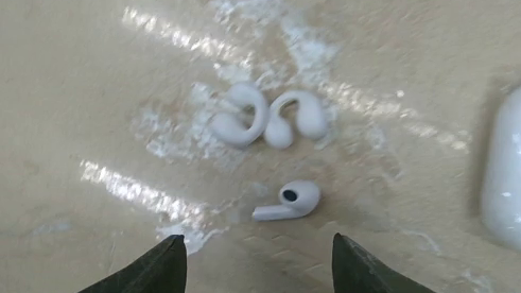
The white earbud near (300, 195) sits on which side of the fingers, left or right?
Right
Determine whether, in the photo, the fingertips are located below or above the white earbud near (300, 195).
Below
